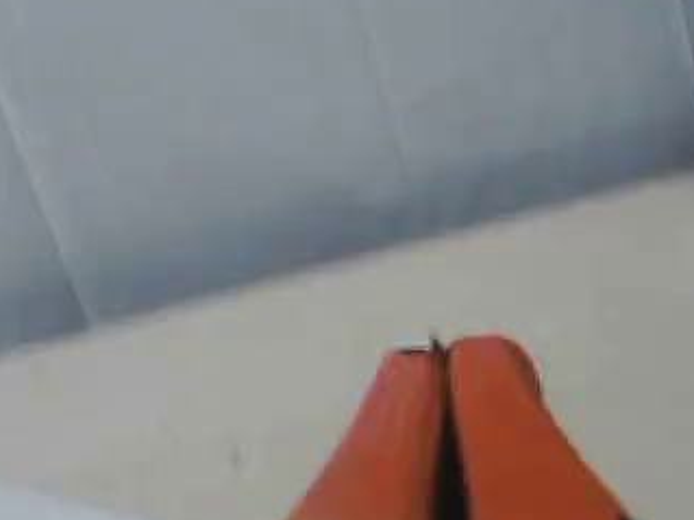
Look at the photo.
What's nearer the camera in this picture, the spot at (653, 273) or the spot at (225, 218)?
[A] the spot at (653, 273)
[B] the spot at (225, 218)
A
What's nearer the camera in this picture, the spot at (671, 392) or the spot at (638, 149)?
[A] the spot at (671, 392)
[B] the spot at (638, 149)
A
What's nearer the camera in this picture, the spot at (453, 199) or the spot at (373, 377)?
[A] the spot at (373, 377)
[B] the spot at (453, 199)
A
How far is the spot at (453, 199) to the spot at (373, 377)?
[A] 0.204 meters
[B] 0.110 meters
A
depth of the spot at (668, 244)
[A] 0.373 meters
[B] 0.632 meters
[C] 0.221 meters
B
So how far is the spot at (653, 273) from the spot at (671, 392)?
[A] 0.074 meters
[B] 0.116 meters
B
